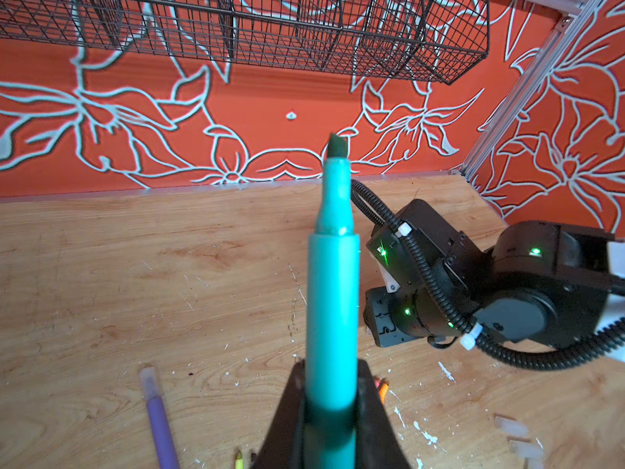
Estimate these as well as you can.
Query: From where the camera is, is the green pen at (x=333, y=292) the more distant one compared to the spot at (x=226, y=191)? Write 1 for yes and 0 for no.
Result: 0
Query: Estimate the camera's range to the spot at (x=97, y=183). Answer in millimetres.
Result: about 500 millimetres
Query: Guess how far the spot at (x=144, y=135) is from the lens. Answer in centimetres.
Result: about 46.3 centimetres
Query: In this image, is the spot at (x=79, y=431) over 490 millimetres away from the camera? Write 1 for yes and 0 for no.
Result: 0
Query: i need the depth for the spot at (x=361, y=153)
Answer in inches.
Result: about 25.1 inches
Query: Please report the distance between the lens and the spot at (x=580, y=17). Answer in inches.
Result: about 19.8 inches
